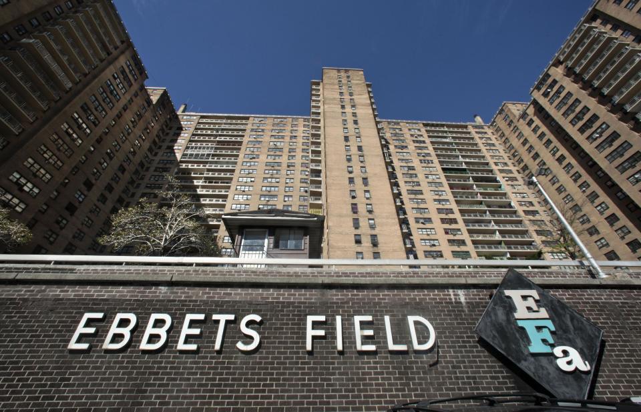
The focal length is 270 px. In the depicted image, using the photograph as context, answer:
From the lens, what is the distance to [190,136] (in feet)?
215

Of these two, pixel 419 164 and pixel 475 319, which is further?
pixel 419 164

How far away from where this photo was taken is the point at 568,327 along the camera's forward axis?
7680 mm

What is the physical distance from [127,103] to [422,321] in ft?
202

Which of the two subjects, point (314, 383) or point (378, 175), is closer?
point (314, 383)

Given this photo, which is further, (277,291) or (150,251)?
(150,251)

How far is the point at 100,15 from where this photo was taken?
43.4 meters

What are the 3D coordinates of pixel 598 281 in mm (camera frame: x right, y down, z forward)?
(9069, 2450, 8859)

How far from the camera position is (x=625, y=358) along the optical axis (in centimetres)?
746

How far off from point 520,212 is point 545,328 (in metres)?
55.2

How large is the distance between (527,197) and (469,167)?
485 inches

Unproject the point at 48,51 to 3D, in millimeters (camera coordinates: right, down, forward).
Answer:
(-34868, -19808, 34812)

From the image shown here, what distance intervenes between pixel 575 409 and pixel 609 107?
5804 centimetres

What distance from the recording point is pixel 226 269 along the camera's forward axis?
8.71 metres

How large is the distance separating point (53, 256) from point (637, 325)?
58.3 feet

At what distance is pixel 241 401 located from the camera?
6.36 meters

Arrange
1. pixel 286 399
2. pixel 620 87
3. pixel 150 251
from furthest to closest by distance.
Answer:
pixel 620 87 > pixel 150 251 > pixel 286 399

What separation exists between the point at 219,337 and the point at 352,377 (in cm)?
359

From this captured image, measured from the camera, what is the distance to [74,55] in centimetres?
3822

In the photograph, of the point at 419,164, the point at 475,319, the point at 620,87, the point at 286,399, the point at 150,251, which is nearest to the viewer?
the point at 286,399

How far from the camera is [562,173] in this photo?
160 ft

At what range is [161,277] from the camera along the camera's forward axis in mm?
8195

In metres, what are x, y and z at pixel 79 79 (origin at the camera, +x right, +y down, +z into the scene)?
(-35.33, -18.57, 39.88)
